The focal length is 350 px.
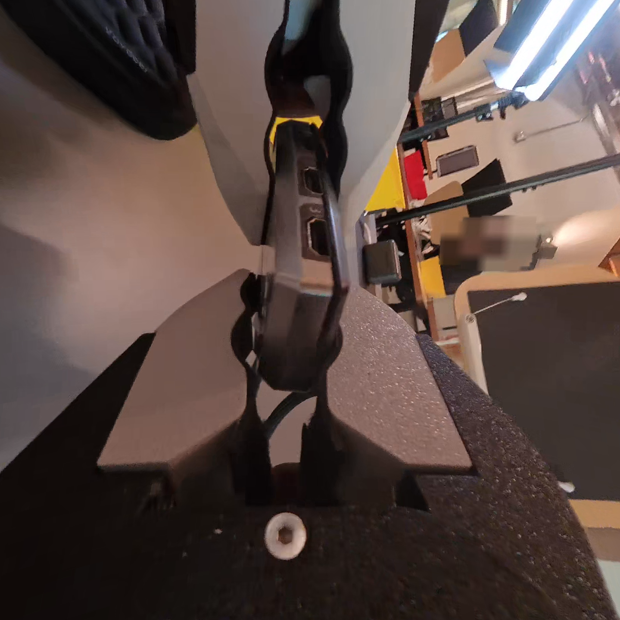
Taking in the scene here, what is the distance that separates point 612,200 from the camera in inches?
169.90

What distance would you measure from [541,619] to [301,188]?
97mm

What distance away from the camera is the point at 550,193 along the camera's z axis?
4.62m

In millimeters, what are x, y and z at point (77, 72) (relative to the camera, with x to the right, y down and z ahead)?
(-107, -109, 148)

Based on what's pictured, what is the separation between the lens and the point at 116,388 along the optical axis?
2.98 inches

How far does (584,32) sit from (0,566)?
1.05 m

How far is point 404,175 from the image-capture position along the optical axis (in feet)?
7.20

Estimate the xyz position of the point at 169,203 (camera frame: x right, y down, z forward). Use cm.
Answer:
(-8.6, -6.4, 20.0)

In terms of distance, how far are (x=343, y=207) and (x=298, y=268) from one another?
4.9cm

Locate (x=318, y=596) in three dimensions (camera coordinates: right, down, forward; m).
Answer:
(0.001, 0.036, 0.046)

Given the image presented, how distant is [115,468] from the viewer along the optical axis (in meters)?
0.06

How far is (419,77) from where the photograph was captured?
0.12 meters

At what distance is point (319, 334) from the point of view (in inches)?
3.40

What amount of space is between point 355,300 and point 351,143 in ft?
0.17

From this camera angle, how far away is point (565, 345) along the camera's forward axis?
0.52m

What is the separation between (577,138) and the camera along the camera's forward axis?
4707 millimetres

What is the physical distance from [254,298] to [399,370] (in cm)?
5.9
